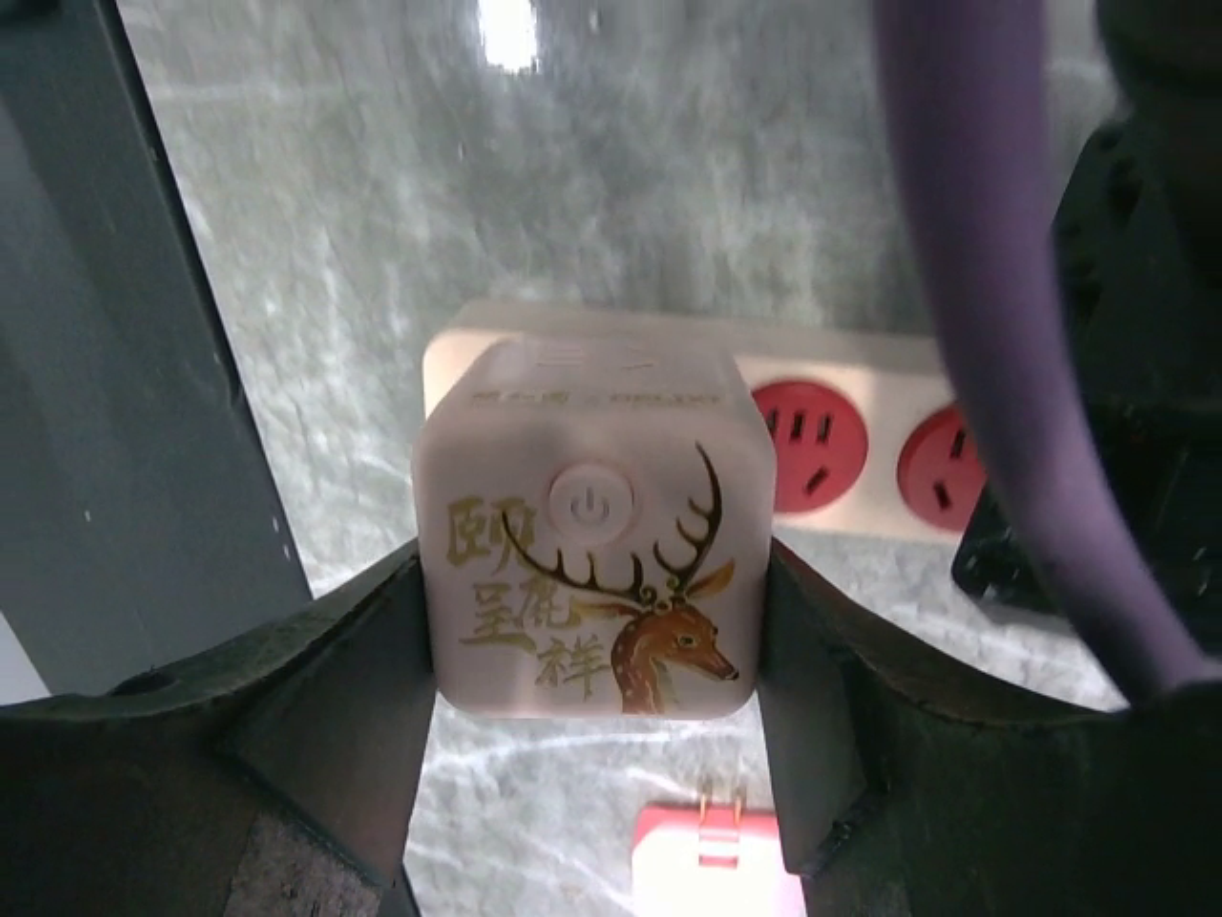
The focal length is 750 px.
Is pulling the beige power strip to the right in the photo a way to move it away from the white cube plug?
yes

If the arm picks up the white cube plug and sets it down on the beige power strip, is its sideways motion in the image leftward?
no

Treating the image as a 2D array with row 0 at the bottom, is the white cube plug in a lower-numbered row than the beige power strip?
yes

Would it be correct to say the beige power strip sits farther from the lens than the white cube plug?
yes

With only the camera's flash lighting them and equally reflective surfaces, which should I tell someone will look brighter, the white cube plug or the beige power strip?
the white cube plug

